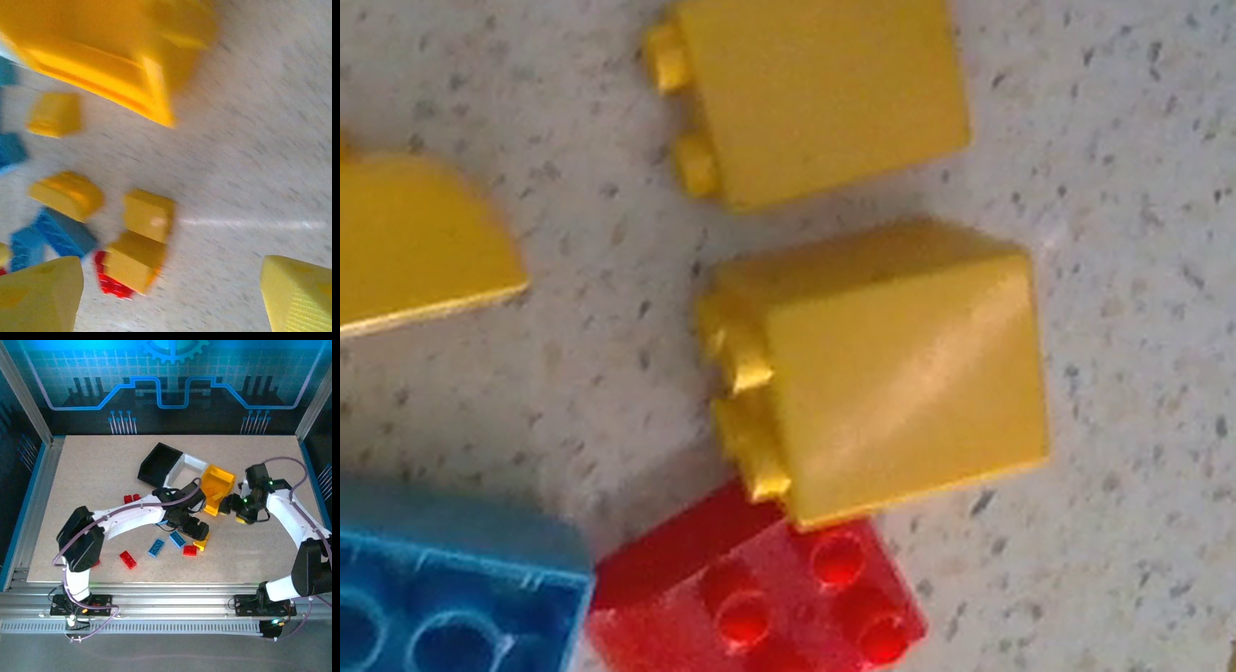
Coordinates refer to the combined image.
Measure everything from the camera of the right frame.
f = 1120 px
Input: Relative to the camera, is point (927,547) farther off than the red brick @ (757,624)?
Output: Yes
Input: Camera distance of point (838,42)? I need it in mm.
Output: About 155 millimetres
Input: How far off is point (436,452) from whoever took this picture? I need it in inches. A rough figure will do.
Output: About 7 inches
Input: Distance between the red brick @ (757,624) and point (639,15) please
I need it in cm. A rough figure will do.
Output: About 9 centimetres
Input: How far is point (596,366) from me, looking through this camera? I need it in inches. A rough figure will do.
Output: About 7 inches
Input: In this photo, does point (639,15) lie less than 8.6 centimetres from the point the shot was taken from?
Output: No
